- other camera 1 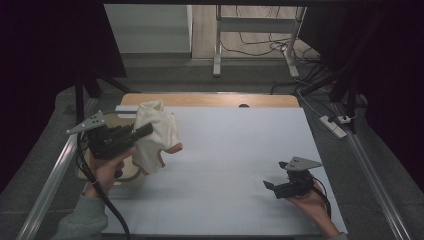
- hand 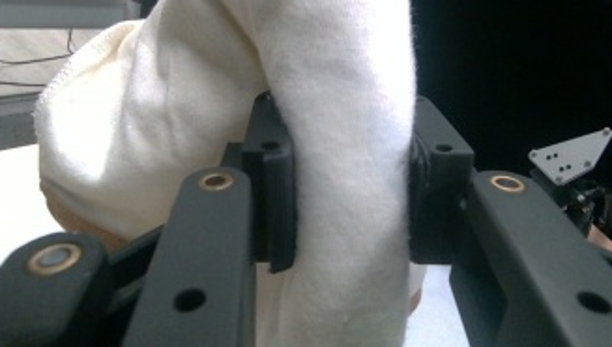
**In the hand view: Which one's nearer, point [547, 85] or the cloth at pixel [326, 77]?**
The cloth at pixel [326, 77]

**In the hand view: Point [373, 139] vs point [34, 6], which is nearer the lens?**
Point [373, 139]

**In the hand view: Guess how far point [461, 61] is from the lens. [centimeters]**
Roughly 71.6cm

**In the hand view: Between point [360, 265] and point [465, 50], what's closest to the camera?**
Point [360, 265]

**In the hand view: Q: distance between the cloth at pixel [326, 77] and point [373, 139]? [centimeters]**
Roughly 1.6cm

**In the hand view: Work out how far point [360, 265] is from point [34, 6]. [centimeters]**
Roughly 183.2cm

